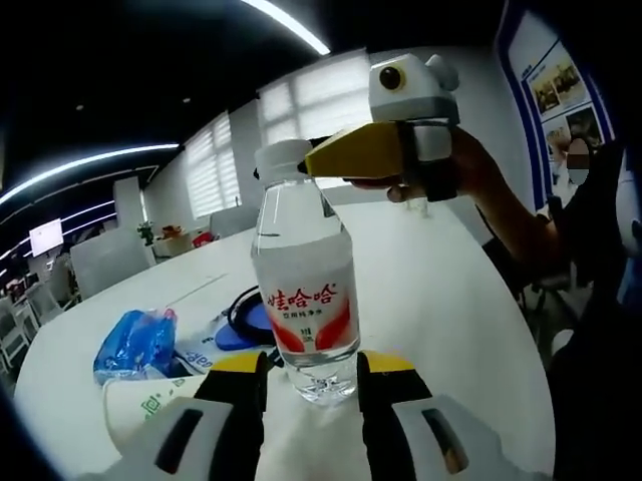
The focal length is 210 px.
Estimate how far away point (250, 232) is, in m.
1.06
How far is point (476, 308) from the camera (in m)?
0.20
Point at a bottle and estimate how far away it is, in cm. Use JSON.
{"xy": [302, 246], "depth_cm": 9.6}
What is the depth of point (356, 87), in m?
1.80
